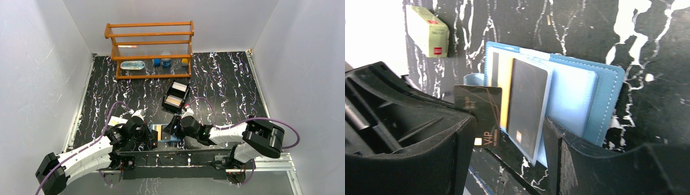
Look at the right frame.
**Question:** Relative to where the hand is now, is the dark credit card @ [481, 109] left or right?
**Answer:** left

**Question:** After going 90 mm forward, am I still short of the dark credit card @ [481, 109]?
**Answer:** no

